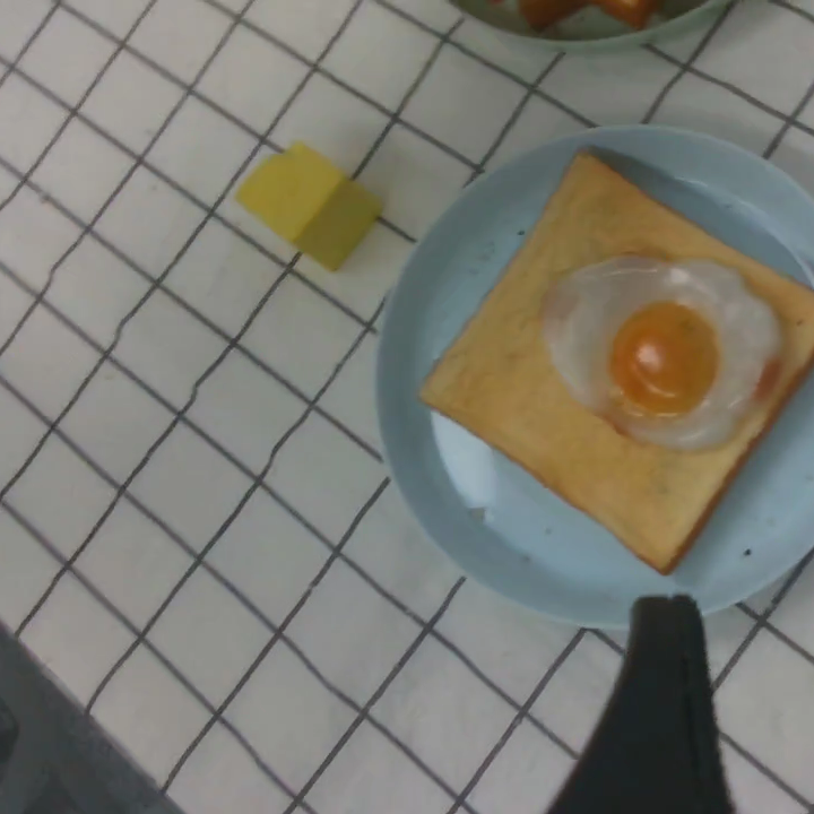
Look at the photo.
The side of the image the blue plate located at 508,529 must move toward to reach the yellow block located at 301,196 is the left.
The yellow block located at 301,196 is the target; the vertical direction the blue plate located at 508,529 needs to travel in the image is up.
